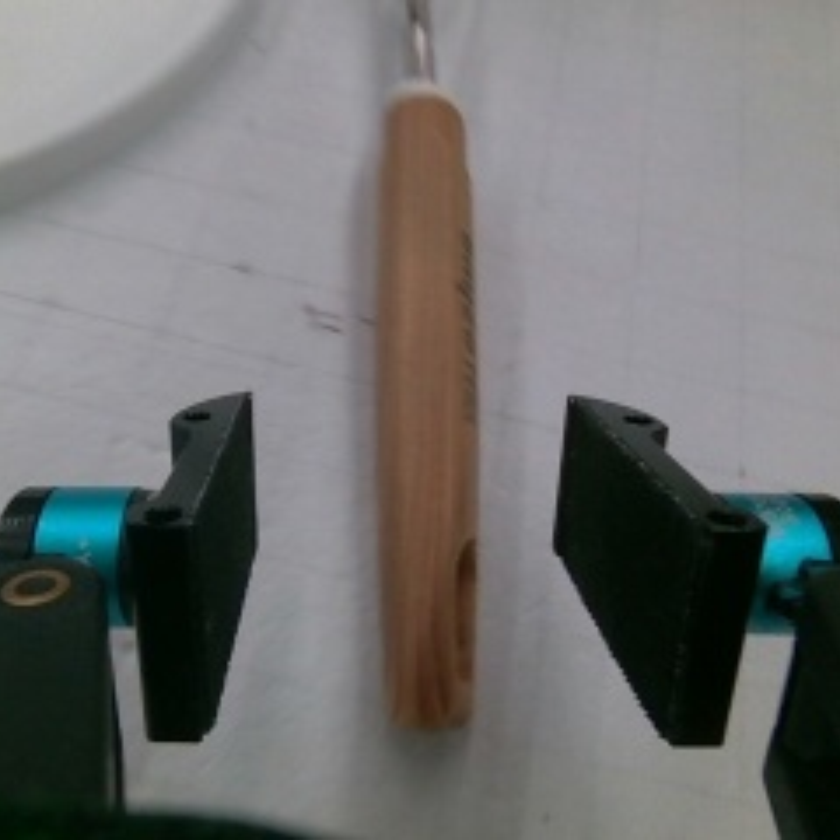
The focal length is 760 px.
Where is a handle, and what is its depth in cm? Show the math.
Pixel: (428, 351)
Endpoints: (379, 406), (474, 406)
Size in the image = 474 − 379 = 95 px
Real size ≈ 1.7 cm
Distance = focal length × real size / size in the image = 760 × 1.7 / 95 = 13.6 cm
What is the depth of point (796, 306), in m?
0.170
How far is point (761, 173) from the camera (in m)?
0.187
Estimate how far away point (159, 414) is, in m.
0.148
